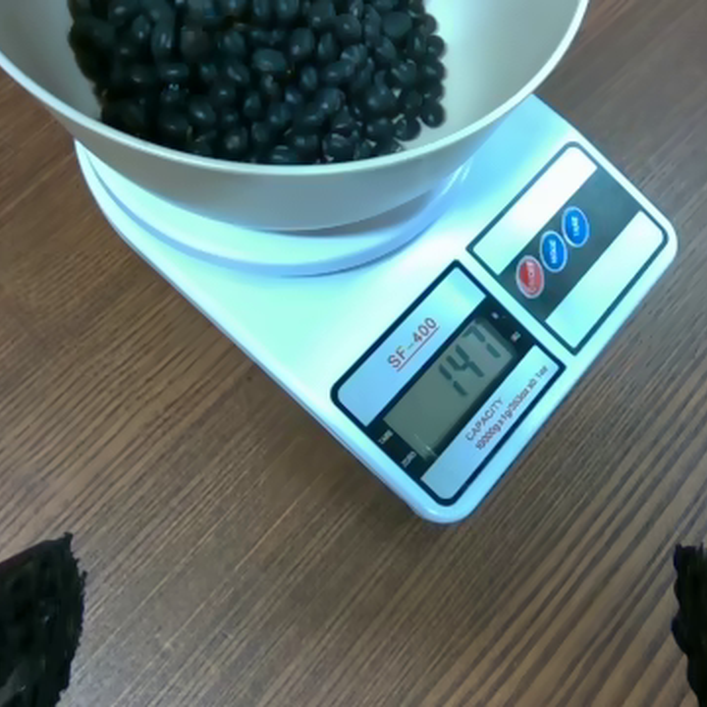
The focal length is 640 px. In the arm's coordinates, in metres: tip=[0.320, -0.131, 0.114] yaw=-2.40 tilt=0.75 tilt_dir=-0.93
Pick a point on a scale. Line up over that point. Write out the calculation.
Scale: at (411, 425)
Spot straight below the gripper: (352, 559)
Error right in the image: about 0.017 m
Error up in the image: about 0.044 m
Image right, in the arm's axes = (cos(yaw), sin(yaw)) = (cos(-2.40), sin(-2.40)) = (-0.737, -0.675)
Image up, in the arm's axes = (-sin(yaw), cos(yaw)) = (0.675, -0.737)
Move = error right * image right + error up * image up = 0.017 * (-0.737, -0.675) + 0.044 * (0.675, -0.737) = (0.017, -0.044) m
Goal = tip + move = (0.320, -0.131) + (0.017, -0.044) = (0.337, -0.175) m
Length of the move = sqrt(0.017^2 + (-0.044)^2) = 0.047 m
Lined up before moving (within 0.02 m)? 0.047 >= 0.02, so no
